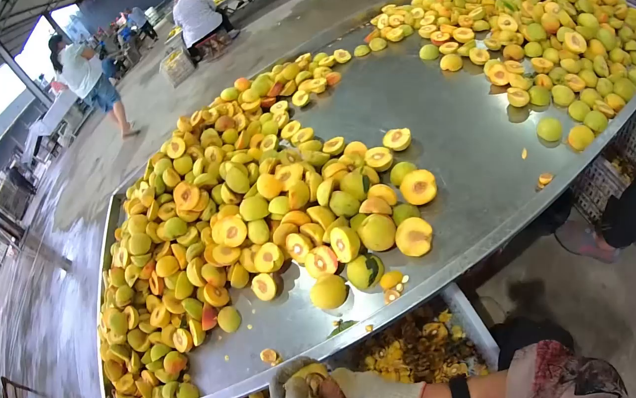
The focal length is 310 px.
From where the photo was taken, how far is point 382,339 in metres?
0.772

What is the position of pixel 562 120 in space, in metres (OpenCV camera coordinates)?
(0.533, -0.175, 0.493)

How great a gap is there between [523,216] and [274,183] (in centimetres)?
48.5

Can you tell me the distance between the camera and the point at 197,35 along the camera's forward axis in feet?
9.005

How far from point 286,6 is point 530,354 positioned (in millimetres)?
3767

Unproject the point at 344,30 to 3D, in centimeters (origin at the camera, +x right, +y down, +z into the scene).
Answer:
(9.8, -69.9, 112.7)

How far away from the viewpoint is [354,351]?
78.5 cm

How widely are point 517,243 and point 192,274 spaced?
2.758ft

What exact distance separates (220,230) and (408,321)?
1.790 ft

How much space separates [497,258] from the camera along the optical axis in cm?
72.9

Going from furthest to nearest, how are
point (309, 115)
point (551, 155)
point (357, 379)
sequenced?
point (309, 115)
point (551, 155)
point (357, 379)

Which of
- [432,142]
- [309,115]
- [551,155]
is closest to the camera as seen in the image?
[551,155]

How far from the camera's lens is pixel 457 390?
0.878 feet

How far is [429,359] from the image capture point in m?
0.662

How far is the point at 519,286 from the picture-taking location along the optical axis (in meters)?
0.689

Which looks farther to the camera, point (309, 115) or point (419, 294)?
point (309, 115)

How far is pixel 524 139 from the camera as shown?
0.521 metres

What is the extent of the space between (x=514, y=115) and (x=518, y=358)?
52.6 centimetres

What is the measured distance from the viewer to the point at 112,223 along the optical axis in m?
1.130

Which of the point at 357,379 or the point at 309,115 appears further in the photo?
the point at 309,115

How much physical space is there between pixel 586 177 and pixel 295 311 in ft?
2.855

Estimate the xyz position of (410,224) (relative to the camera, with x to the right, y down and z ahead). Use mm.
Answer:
(159, 45, 506)
